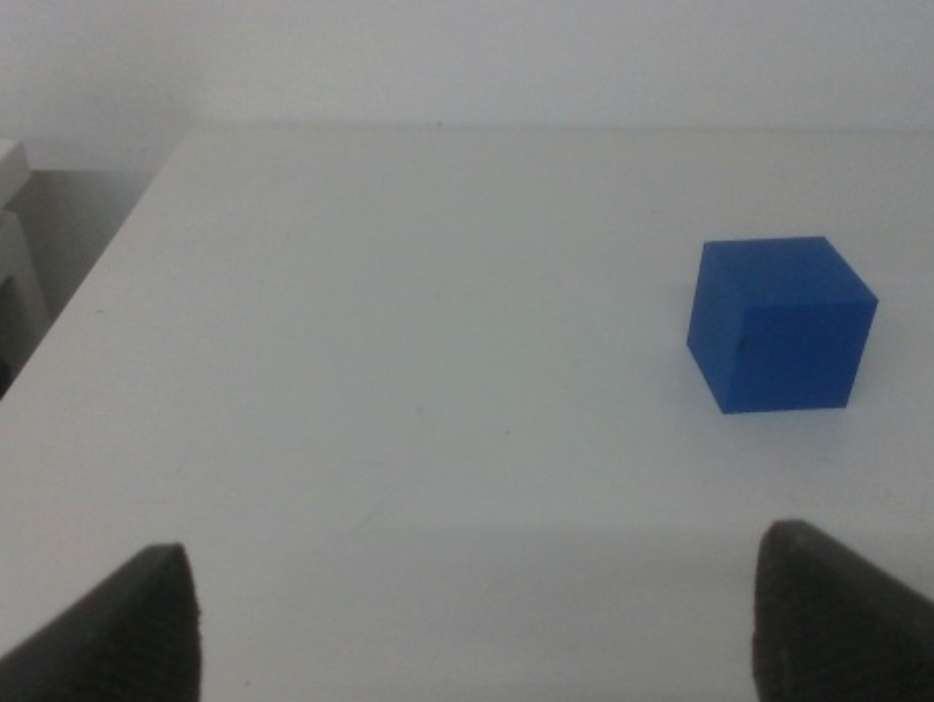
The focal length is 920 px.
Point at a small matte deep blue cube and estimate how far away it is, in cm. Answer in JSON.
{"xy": [784, 311], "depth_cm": 33.7}
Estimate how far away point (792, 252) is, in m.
0.37
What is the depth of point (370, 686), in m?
0.27
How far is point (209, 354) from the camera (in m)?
0.41
